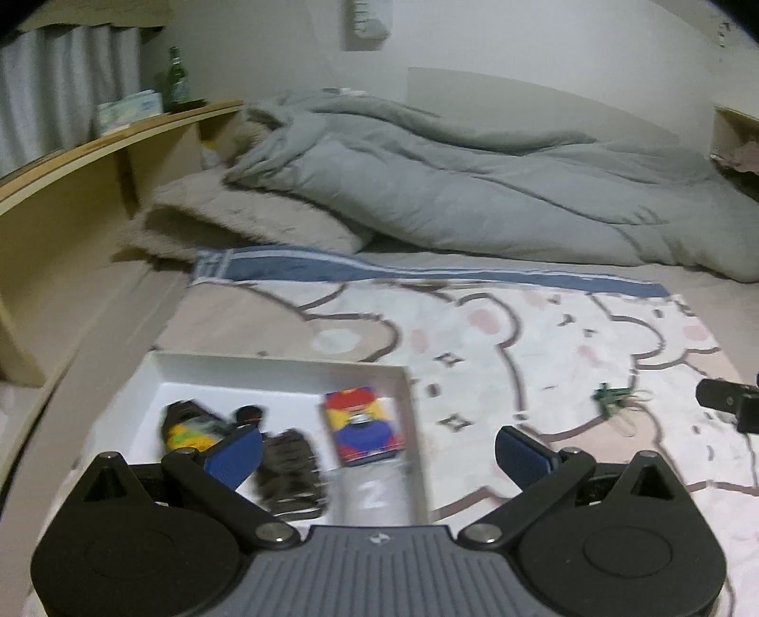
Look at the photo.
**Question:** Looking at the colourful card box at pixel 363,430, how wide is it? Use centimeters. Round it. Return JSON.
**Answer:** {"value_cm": 7}

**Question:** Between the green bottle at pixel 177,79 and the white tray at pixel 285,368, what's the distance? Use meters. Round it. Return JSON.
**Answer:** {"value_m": 1.12}

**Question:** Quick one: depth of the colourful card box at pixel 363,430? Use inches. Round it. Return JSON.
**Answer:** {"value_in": 14}

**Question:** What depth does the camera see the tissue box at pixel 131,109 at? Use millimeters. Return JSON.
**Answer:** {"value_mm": 566}

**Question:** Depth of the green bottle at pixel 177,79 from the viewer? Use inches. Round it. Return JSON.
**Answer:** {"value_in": 30}

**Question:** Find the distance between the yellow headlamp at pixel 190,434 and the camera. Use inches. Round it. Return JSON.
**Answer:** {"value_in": 11}

